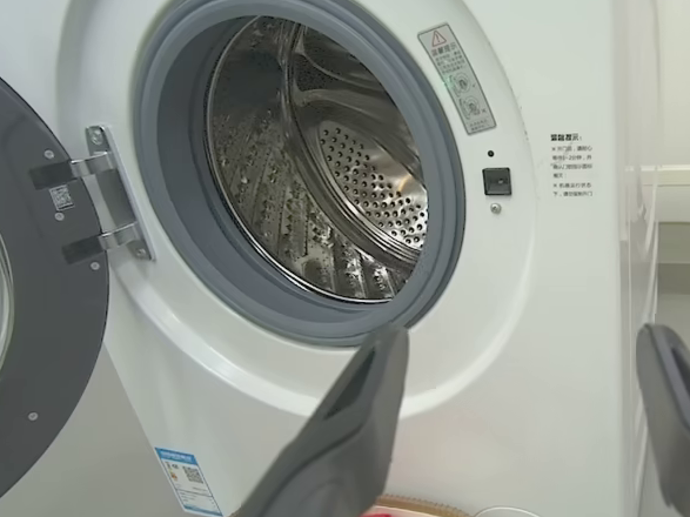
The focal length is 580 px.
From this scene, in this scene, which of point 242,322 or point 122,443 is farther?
point 122,443

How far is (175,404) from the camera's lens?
28.46 inches

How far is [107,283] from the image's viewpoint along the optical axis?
63.9cm

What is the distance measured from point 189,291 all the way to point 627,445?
462mm

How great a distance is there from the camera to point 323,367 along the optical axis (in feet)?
1.976

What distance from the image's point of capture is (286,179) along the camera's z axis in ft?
2.937

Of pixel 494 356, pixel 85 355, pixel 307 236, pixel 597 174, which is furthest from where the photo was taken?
pixel 307 236

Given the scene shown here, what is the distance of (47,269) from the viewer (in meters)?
0.596

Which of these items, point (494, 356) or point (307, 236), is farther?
point (307, 236)

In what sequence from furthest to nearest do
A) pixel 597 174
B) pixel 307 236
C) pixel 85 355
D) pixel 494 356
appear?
pixel 307 236
pixel 85 355
pixel 494 356
pixel 597 174

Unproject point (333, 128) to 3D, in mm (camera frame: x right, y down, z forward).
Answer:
(-14, -191, 907)

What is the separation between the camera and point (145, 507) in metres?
0.910

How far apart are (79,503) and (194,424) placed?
1.205 feet

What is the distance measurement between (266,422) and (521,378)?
306 mm

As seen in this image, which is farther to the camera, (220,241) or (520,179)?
(220,241)

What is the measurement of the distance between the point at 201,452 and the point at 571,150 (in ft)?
1.891

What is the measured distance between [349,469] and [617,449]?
0.447 m

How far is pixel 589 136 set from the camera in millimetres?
366

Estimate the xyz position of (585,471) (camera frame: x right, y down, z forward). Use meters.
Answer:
(0.207, 0.190, 0.467)

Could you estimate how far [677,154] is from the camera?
3.782 feet

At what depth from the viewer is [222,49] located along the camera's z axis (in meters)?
0.606

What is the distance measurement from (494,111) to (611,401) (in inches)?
9.75

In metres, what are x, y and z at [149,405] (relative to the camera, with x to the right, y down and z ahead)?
(-0.224, 0.177, 0.752)
